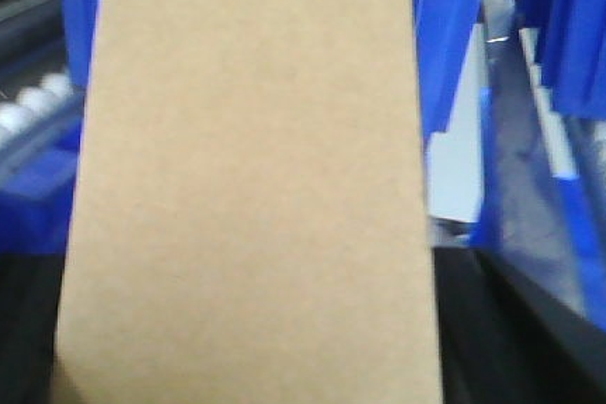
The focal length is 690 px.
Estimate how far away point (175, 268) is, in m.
0.089
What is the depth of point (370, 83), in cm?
9.5
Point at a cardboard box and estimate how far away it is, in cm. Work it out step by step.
Position in the image: (255, 103)
Opposite edges: (85, 129), (419, 129)
Apparent span = 419 − 85 = 334 px
Actual span ≈ 4.5 cm
Distance = focal length × actual span / apparent span = 690 × 4.5 / 334 = 9.3 cm
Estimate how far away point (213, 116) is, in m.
0.095
